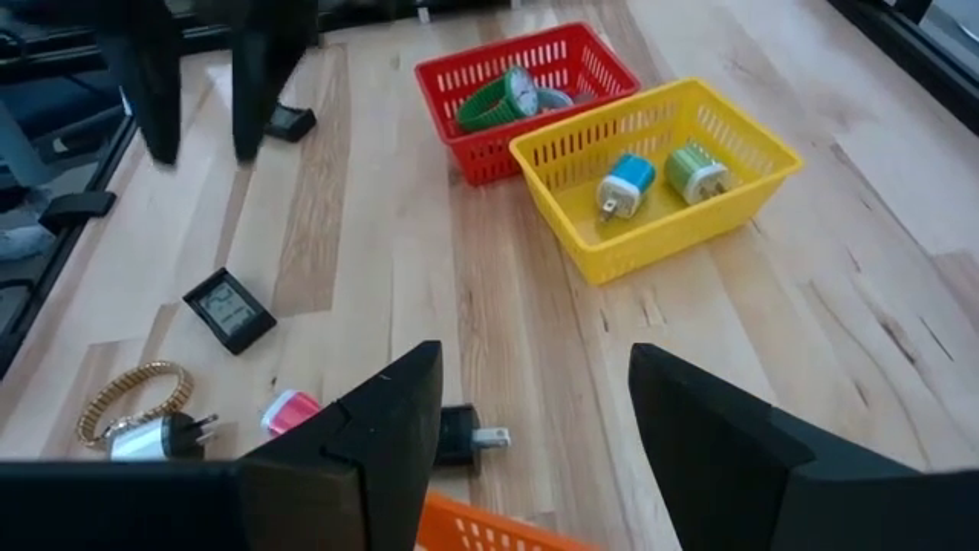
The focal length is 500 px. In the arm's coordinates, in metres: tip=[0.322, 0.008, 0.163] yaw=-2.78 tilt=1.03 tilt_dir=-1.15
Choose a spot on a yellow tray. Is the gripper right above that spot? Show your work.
Yellow tray: at (658, 169)
Where the gripper would land: (549, 532)
Error right in the picture: about 0.102 m
Error up in the picture: about 0.248 m
Picture right, in the arm's axes = (cos(yaw), sin(yaw)) = (cos(-2.78), sin(-2.78)) = (-0.935, -0.354)
Picture up, in the arm's axes = (-sin(yaw), cos(yaw)) = (0.354, -0.935)
Move = error right * picture right + error up * picture up = 0.102 * (-0.935, -0.354) + 0.248 * (0.354, -0.935) = (-0.008, -0.268) m
Goal = tip + move = (0.322, 0.008) + (-0.008, -0.268) = (0.314, -0.260) m
Length of the move = sqrt((-0.008)^2 + (-0.268)^2) = 0.268 m
Lined up (within 0.02 m)? 0.268 >= 0.02, so no
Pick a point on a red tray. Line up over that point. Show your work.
Red tray: at (526, 84)
Where the gripper would land: (549, 532)
Error right in the picture: about 0.006 m, after correcting for the viewing angle (in raw pixels, the point is left of the landing spot)
Error up in the picture: about 0.324 m
Picture right, in the arm's axes = (cos(yaw), sin(yaw)) = (cos(-2.78), sin(-2.78)) = (-0.935, -0.354)
Picture up, in the arm's axes = (-sin(yaw), cos(yaw)) = (0.354, -0.935)
Move = error right * picture right + error up * picture up = 0.006 * (-0.935, -0.354) + 0.324 * (0.354, -0.935) = (0.109, -0.305) m
Goal = tip + move = (0.322, 0.008) + (0.109, -0.305) = (0.431, -0.297) m
Length of the move = sqrt(0.109^2 + (-0.305)^2) = 0.324 m
Lined up to begin with (within 0.02 m)? 0.324 >= 0.02, so no
